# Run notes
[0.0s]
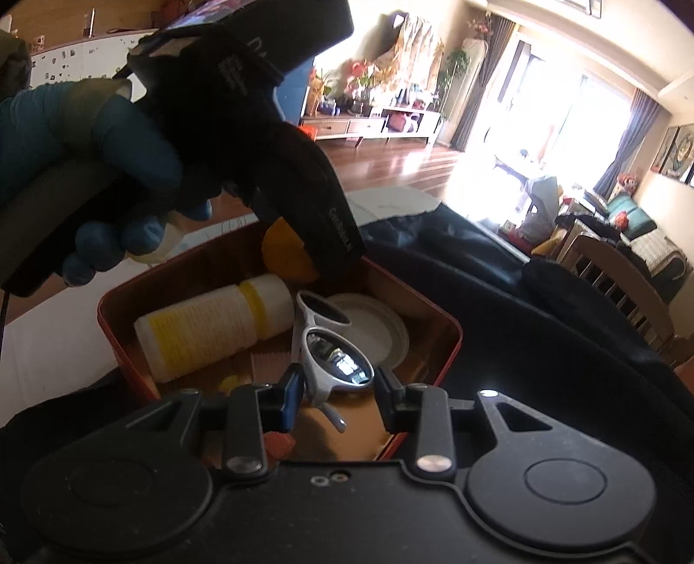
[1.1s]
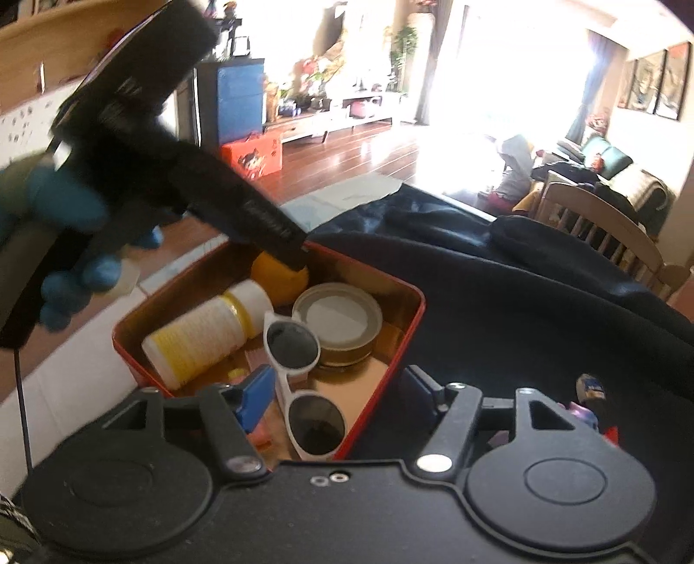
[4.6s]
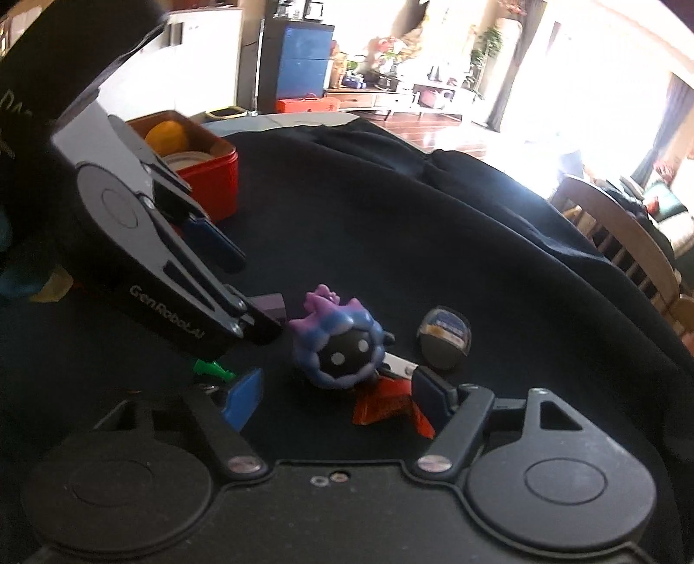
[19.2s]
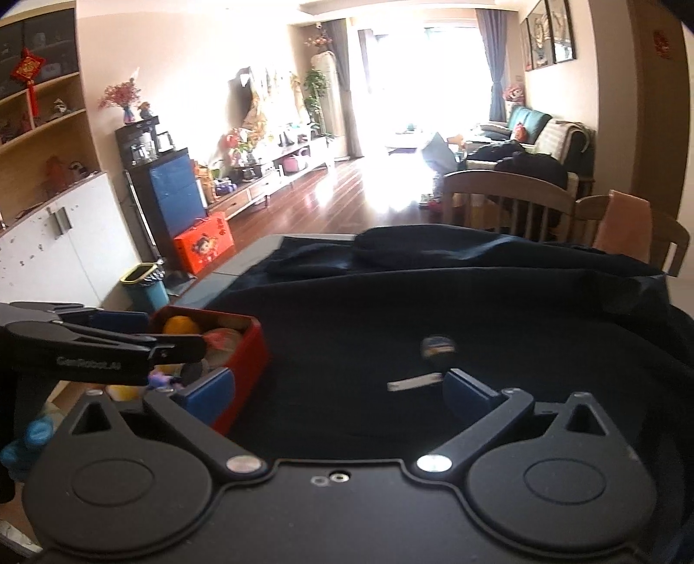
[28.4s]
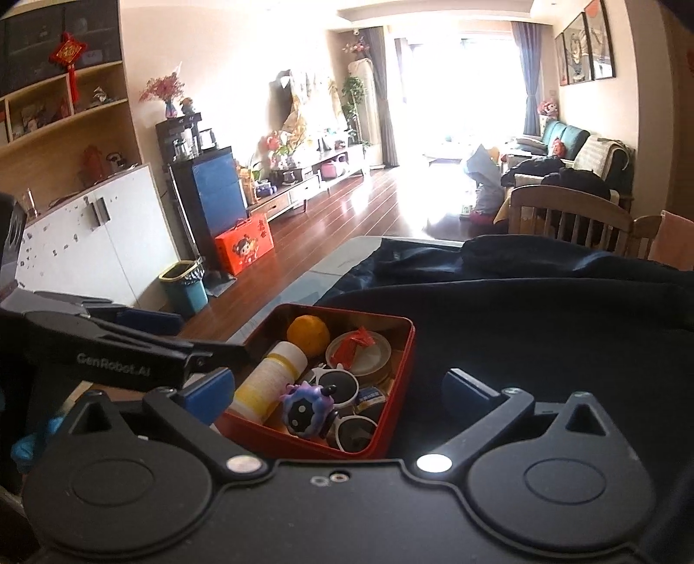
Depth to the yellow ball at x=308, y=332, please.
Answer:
Looking through the camera, the yellow ball at x=308, y=332 is about 38.2 cm away.
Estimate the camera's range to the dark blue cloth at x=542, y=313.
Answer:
The estimated depth of the dark blue cloth at x=542, y=313 from the camera is 39.9 cm.
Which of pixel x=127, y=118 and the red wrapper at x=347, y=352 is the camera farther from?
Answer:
Comparing how far pixel x=127, y=118 and the red wrapper at x=347, y=352 are from the camera, the farther is pixel x=127, y=118.
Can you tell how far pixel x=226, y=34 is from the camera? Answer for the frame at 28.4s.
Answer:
The distance from the camera to pixel x=226, y=34 is 208.1 cm.
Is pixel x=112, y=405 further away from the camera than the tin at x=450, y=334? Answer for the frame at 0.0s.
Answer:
Nope
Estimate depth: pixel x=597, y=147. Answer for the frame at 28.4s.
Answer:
Looking through the camera, pixel x=597, y=147 is about 147.4 cm away.
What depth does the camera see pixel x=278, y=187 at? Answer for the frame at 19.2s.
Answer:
Measured from the camera, pixel x=278, y=187 is 333.3 cm away.
